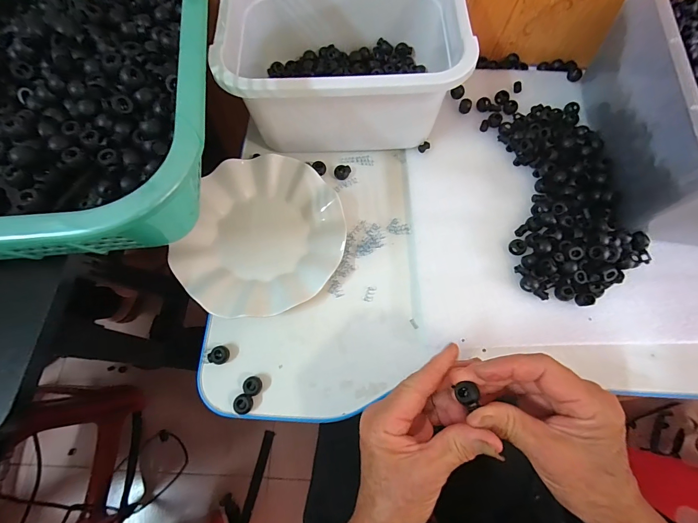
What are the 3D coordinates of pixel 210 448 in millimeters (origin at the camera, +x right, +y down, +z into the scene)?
(-382, 516, 930)

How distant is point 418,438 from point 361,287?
15.4 cm

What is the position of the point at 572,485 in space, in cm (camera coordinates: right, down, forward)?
(14.3, 14.3, 21.6)

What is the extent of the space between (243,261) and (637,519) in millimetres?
376

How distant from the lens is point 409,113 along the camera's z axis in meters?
0.361

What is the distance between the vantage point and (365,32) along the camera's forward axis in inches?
17.19

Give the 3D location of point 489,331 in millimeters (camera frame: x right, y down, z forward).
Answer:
(145, 72, 348)

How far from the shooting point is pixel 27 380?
241mm

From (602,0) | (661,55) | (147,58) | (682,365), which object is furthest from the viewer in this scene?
(602,0)

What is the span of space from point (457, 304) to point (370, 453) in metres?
0.175

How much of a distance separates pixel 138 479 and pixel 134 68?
0.977 metres

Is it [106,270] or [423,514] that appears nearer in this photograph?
[423,514]

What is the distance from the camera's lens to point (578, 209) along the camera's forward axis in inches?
15.26

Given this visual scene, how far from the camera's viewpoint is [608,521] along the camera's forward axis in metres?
0.215

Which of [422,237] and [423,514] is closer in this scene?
[423,514]

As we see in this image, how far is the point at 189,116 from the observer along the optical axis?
0.195 metres

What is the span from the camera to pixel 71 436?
0.877m

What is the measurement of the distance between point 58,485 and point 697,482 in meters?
1.442

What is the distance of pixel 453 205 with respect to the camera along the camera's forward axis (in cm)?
40.1

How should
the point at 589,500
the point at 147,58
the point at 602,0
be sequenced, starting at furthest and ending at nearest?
the point at 602,0 > the point at 147,58 > the point at 589,500

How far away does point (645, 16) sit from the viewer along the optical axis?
33.7cm

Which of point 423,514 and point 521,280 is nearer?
point 423,514
